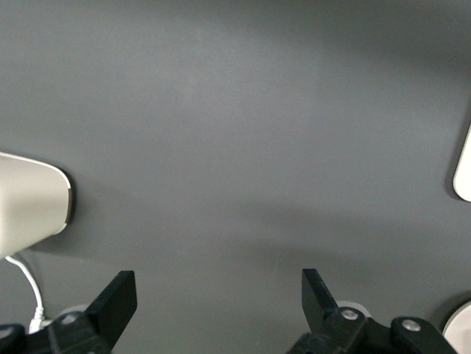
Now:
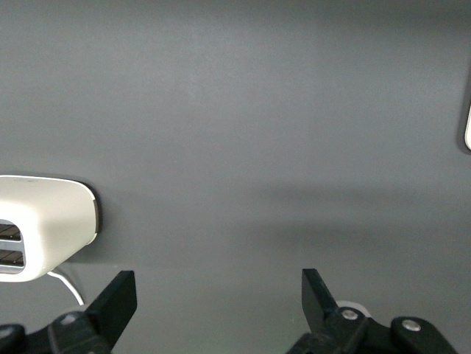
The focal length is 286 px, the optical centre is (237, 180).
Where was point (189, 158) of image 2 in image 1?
[175, 160]
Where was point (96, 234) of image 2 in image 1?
[66, 225]
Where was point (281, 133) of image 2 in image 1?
[272, 149]
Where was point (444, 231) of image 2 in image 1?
[421, 273]
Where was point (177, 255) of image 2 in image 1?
[148, 258]
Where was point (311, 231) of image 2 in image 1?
[289, 253]
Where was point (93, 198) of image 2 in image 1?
[69, 186]
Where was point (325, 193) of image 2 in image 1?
[308, 217]
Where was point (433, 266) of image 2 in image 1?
[406, 306]
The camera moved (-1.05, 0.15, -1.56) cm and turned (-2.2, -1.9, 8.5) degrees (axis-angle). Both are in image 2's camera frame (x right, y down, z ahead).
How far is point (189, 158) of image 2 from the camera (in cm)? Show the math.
Same point in image 1: (175, 160)
Lens distortion: small
Without the rotation = (175, 160) rotated by (2.2, 1.9, -8.5) degrees = (182, 158)
Shift in x = 182 - 189 = -7 px, too small to triangulate
Depth ≈ 53.6 cm
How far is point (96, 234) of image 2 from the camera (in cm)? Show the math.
Same point in image 1: (66, 225)
Lens distortion: small
Without the rotation = (66, 225) rotated by (2.2, 1.9, -8.5) degrees = (87, 237)
Shift in x = 87 - 96 = -9 px, too small to triangulate
Depth ≈ 58.3 cm
